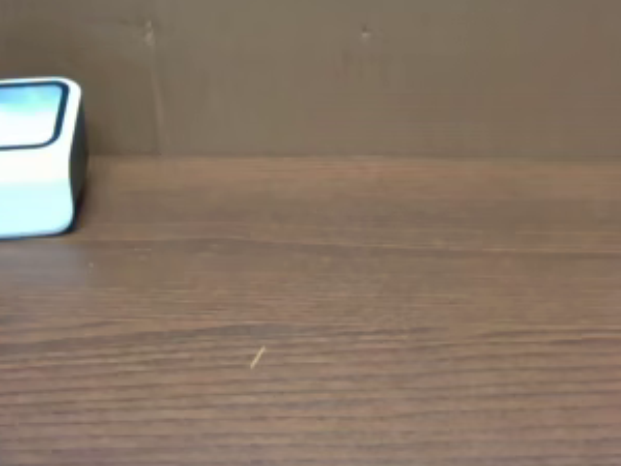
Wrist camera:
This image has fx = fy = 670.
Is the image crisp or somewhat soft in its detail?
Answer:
The image is somewhat soft and blurry, with little fine detail.
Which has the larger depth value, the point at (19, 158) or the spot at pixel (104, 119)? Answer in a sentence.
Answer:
The spot at pixel (104, 119) is further.
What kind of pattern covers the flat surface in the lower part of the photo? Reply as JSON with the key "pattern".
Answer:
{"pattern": "wood grain"}
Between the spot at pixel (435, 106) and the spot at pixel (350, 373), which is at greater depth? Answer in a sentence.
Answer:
It's the spot at pixel (435, 106).
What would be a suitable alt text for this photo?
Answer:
A mostly empty brown tabletop against a brown backdrop, with a white rounded device partly visible at the left edge.
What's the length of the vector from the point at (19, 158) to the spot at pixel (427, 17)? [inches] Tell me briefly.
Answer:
Estimated: 14.0 inches.
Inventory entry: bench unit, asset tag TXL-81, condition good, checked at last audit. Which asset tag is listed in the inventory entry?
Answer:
TXL-81
